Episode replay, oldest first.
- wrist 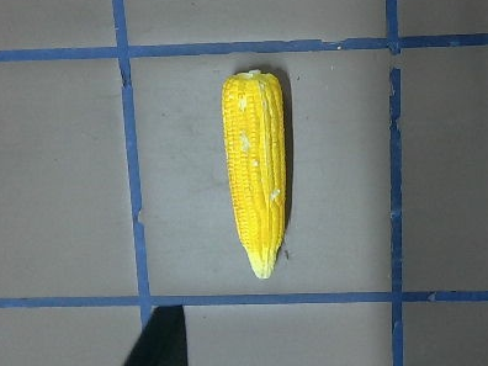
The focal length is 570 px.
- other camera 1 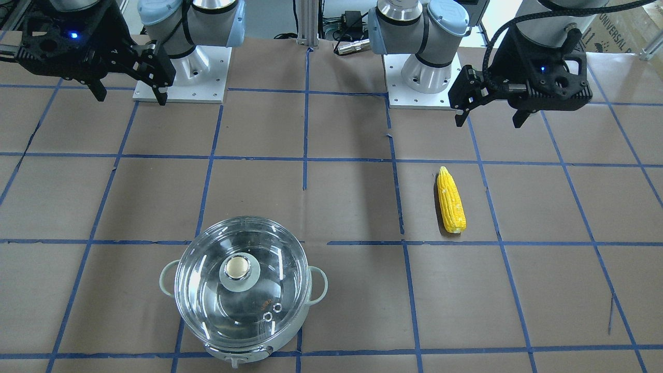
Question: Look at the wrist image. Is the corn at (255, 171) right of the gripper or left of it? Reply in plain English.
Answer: In the photo, the corn at (255, 171) is found to the left of the gripper.

